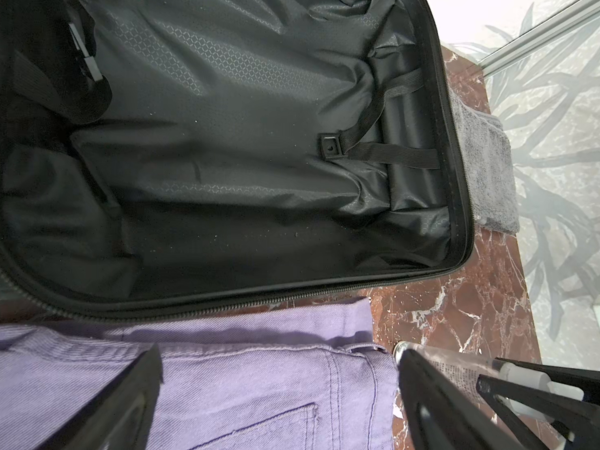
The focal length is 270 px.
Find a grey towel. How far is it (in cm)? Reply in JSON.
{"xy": [484, 142], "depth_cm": 49.1}
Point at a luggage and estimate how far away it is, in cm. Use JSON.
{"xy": [208, 144], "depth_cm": 25.3}
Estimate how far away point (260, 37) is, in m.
0.307
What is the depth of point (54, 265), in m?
0.118
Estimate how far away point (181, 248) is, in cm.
22.1
